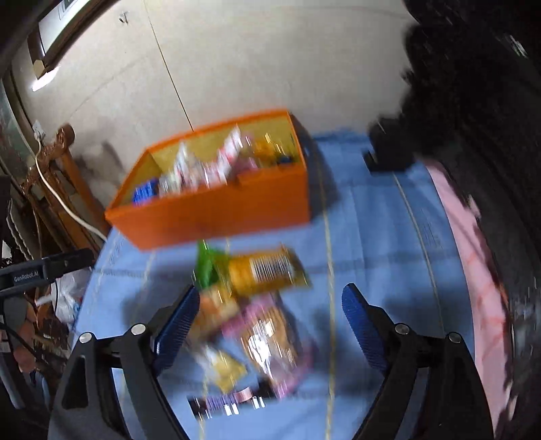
| the orange-yellow packet at column 267, row 272 camera range | 9.6 inches. |
| depth at the spot at column 373, row 384 | 6.8 inches. |
| nearer to lens (the spot at column 129, row 148 / the spot at column 169, row 86) | The spot at column 169, row 86. |
| the spot at column 126, row 95 z distance from camera | 12.8 inches. |
| the spot at column 100, row 180 depth | 21.6 inches. |
